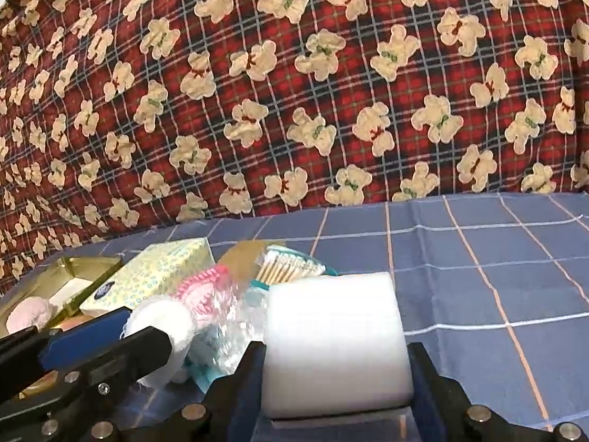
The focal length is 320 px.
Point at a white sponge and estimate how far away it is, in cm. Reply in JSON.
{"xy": [337, 355], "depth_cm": 11.1}
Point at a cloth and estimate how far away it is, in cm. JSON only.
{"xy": [223, 59], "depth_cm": 38.0}
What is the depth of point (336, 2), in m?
0.335
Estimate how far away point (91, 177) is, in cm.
48.1
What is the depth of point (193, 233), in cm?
48.6
